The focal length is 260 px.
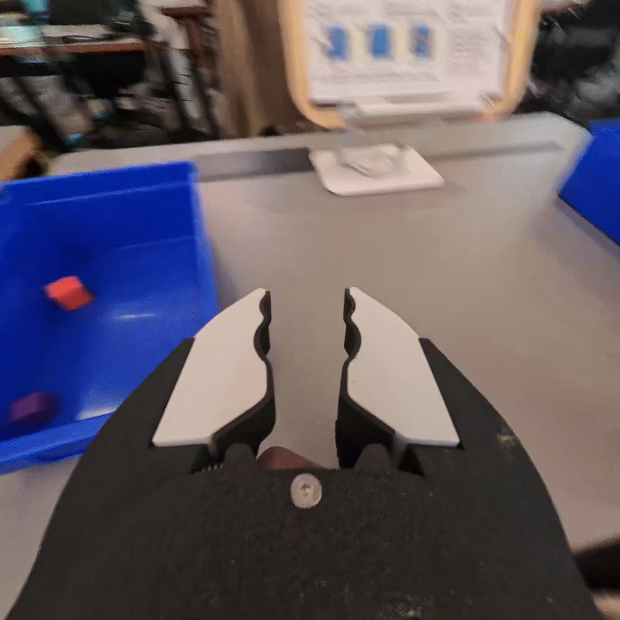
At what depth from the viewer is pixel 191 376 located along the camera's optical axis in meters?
0.077

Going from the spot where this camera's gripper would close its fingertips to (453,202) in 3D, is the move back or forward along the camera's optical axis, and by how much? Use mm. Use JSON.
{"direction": "forward", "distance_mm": 311}

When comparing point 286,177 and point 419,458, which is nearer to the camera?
point 419,458

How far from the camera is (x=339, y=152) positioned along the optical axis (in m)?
0.493

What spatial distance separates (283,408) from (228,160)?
0.522 m

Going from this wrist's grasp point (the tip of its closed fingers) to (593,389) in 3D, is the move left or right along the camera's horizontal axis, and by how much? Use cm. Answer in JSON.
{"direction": "right", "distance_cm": 28.5}

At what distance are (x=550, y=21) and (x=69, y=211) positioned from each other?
3381mm

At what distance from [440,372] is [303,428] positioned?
18.8 centimetres

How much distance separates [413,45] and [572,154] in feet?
1.614

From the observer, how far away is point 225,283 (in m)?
0.341

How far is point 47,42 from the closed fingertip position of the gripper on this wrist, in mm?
2587

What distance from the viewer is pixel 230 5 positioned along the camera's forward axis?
1.105 m

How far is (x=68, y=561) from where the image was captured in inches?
1.72

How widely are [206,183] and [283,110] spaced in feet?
4.511

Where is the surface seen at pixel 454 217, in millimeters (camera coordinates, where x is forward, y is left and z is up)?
(429, -238, 153)

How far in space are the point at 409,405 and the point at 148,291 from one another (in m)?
0.352

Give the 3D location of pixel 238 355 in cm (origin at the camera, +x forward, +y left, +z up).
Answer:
(8.5, 2.3, -1.5)

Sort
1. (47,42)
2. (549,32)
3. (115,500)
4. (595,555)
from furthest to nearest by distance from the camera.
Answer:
(549,32), (47,42), (595,555), (115,500)

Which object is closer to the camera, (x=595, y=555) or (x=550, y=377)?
(x=595, y=555)

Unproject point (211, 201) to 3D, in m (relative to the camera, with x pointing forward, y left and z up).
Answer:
(0.453, 0.172, 0.188)

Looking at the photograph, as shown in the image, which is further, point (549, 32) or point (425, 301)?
point (549, 32)

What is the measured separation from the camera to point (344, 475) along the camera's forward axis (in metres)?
0.051

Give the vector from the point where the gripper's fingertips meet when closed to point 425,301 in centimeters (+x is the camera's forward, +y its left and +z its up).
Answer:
(18.2, -14.5, 0.1)

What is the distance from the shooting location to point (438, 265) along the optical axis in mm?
364

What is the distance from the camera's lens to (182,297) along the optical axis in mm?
325

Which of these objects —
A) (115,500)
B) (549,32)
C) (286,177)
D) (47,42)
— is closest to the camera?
(115,500)

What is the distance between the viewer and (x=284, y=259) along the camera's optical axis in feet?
1.210
